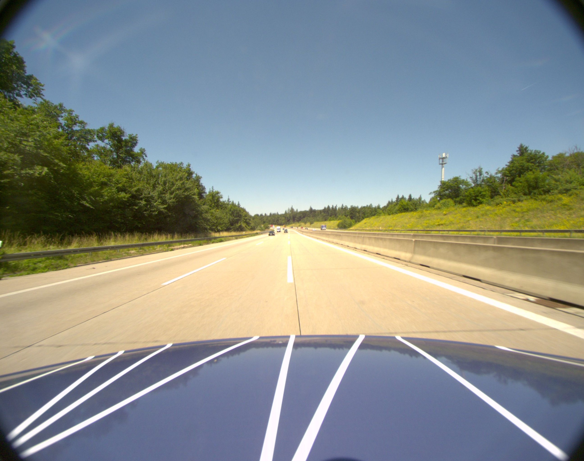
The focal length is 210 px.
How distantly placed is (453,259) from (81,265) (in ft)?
55.0

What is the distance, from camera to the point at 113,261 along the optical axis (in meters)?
12.4

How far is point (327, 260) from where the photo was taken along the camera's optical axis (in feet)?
35.4

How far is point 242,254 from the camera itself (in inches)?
587

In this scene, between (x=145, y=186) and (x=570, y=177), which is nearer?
(x=145, y=186)

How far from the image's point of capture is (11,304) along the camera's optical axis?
5125 mm

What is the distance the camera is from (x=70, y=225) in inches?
612

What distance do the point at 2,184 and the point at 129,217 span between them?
375 inches

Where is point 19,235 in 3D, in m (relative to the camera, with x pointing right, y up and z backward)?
(-15.47, -0.14, -11.61)

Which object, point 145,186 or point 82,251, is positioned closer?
point 82,251

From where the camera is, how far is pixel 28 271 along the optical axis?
873 centimetres

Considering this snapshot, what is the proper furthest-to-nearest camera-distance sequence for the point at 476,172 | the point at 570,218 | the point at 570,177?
the point at 476,172
the point at 570,177
the point at 570,218

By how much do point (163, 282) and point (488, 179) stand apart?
3430 inches

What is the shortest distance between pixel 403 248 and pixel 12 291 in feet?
47.0

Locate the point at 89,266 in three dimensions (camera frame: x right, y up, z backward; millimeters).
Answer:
(-10842, -1800, -10912)

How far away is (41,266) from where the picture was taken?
928 cm

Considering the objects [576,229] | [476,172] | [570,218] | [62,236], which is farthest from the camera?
[476,172]

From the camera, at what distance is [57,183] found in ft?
46.4

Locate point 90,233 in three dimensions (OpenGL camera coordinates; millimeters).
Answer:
(-18038, -22, -18222)

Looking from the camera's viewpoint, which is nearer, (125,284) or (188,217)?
(125,284)

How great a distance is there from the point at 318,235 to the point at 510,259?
32.1 metres

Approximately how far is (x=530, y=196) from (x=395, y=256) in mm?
39245

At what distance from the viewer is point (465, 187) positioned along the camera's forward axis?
6717cm
